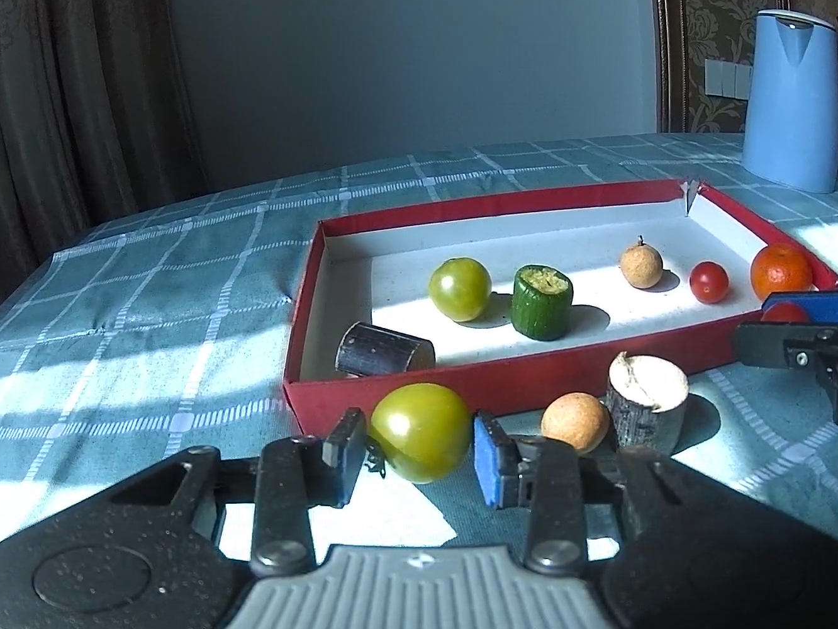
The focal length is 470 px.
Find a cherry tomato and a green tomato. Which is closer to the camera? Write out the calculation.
Cherry tomato: pixel (710, 281), depth: about 24.2 cm
Green tomato: pixel (420, 426), depth: about 13.9 cm
Compare the depths: 13.9 < 24.2
Closer: green tomato
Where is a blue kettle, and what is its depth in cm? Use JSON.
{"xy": [794, 105], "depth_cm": 40.1}
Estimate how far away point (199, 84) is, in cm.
107.5
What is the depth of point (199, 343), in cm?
27.2
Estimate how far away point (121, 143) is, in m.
0.92
